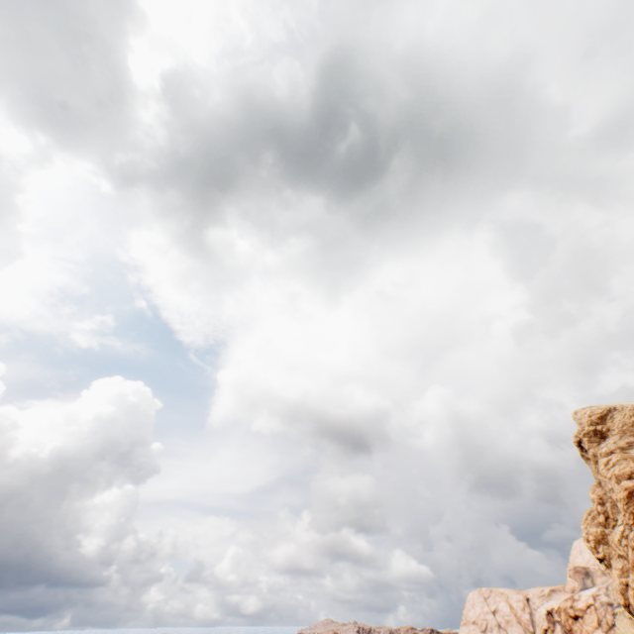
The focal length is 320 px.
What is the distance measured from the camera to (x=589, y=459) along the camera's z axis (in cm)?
3525

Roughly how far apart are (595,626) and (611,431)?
76.3 meters

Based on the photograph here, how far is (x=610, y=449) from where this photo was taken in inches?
1297

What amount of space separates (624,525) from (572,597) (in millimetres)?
82445

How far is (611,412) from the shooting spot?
35.3 meters

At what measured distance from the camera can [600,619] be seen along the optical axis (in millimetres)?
72000

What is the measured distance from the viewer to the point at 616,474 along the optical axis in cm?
2861

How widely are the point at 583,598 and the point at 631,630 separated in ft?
70.8

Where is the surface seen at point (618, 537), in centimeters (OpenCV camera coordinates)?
(2473, 1807, 2598)

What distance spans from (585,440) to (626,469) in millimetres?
8414

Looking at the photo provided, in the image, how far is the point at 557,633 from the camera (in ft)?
261

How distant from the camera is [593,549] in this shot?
28453 millimetres

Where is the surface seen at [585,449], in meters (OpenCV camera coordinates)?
(30.41, 14.95, 35.84)

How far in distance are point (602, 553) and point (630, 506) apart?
7.74 m

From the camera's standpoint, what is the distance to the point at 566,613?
7738 centimetres

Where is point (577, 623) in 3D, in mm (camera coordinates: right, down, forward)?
(61780, 72841, 75312)

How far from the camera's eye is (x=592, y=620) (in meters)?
73.1
